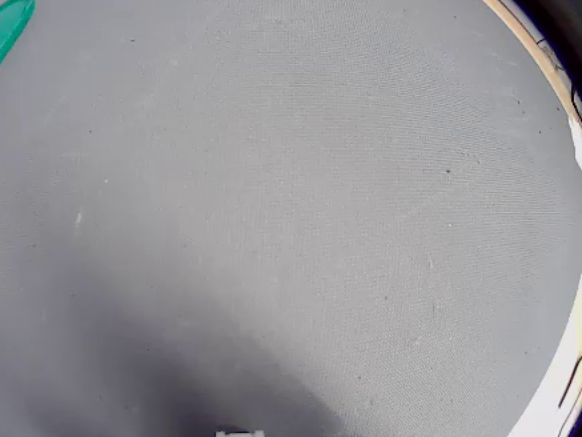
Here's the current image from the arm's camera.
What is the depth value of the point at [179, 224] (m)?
0.082 m

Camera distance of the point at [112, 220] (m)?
0.080 m

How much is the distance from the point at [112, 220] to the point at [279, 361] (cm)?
5.0 cm

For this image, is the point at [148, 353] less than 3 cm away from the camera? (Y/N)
N

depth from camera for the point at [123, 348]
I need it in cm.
7.6 cm

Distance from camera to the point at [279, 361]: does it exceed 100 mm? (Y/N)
N

